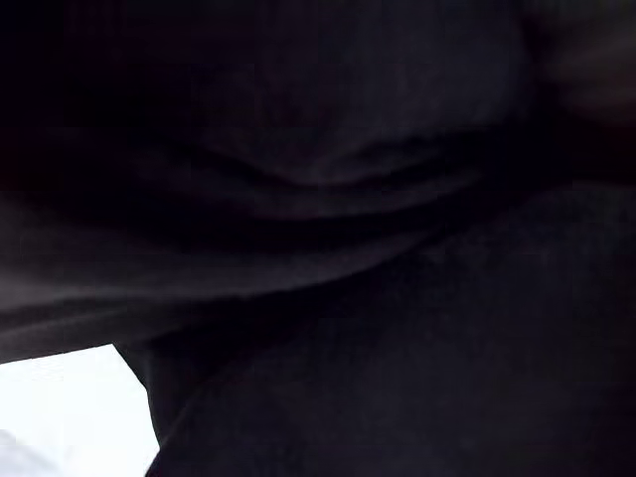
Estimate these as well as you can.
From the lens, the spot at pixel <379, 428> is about 3.0in away.
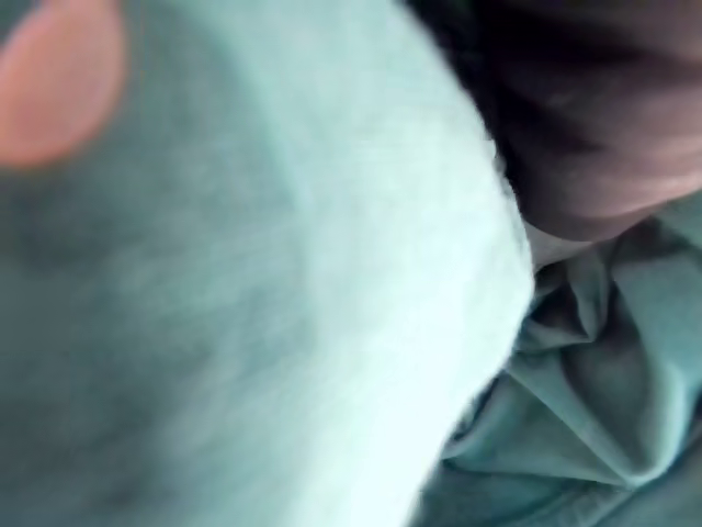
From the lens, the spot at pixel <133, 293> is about 1.2in away.
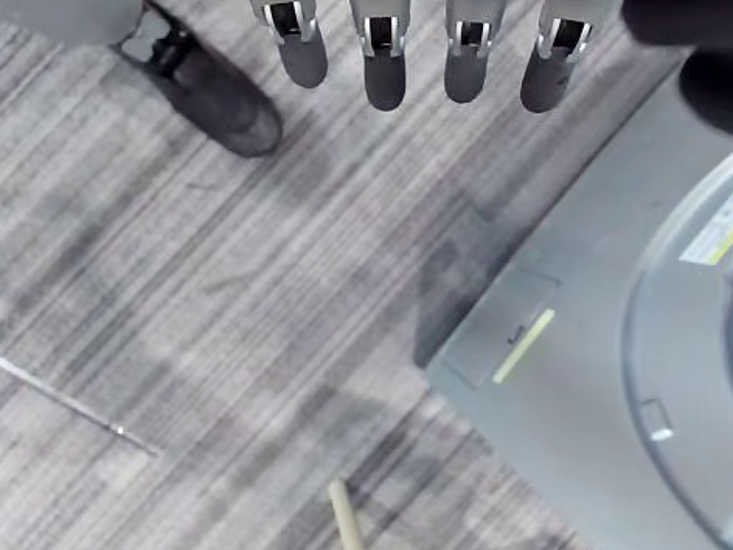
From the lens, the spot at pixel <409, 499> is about 25.9in away.
